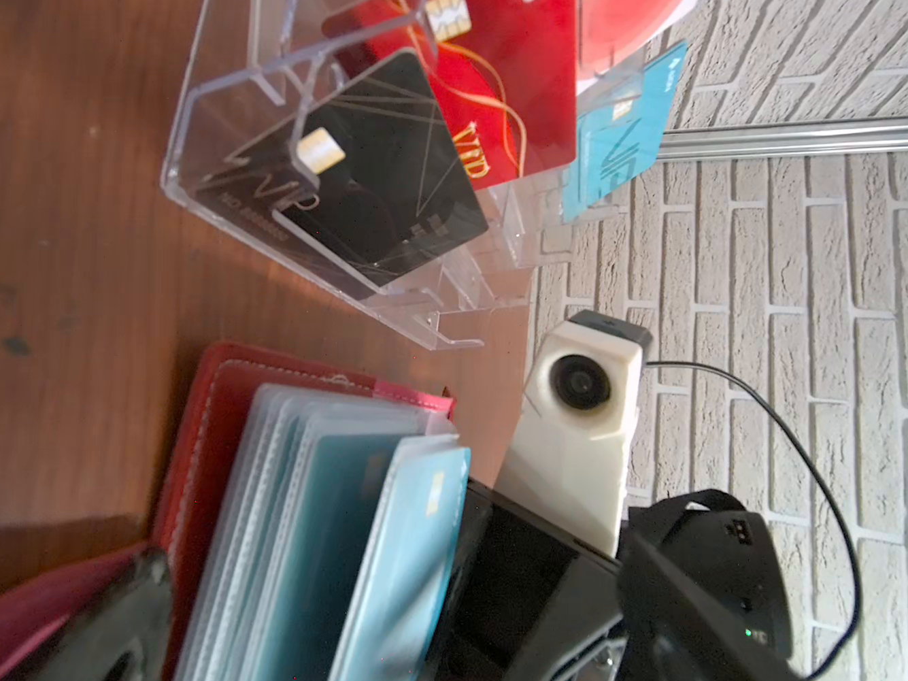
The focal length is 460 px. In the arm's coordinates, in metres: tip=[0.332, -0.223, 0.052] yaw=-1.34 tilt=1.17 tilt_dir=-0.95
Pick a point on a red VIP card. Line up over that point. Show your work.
Red VIP card: at (500, 5)
Where the gripper would land: (308, 545)
Gap right in the image ≈ 0.028 m
Gap up in the image ≈ 0.111 m
Image right, in the arm's axes = (cos(yaw), sin(yaw)) = (cos(-1.34), sin(-1.34)) = (0.229, -0.973)
Image up, in the arm's axes = (-sin(yaw), cos(yaw)) = (0.973, 0.229)
Move = gap right × image right + gap up × image up = 0.028 × (0.229, -0.973) + 0.111 × (0.973, 0.229) = (0.114, -0.002) m
New position = tip + move = (0.332, -0.223) + (0.114, -0.002) = (0.446, -0.225) m
Distance to move = √(0.114² + (-0.002)²) = 0.114 m
Lined up before the move (within 0.02 m)? 0.114 ≥ 0.02, so no
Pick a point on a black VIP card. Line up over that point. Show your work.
Black VIP card: at (392, 212)
Where the gripper would land: (308, 545)
Gap right in the image ≈ 0.041 m
Gap up in the image ≈ 0.071 m
Image right, in the arm's axes = (cos(yaw), sin(yaw)) = (cos(-1.34), sin(-1.34)) = (0.229, -0.973)
Image up, in the arm's axes = (-sin(yaw), cos(yaw)) = (0.973, 0.229)
Move = gap right × image right + gap up × image up = 0.041 × (0.229, -0.973) + 0.071 × (0.973, 0.229) = (0.078, -0.024) m
New position = tip + move = (0.332, -0.223) + (0.078, -0.024) = (0.410, -0.247) m
Distance to move = √(0.078² + (-0.024)²) = 0.082 m
Lined up before the move (within 0.02 m)? 0.082 ≥ 0.02, so no
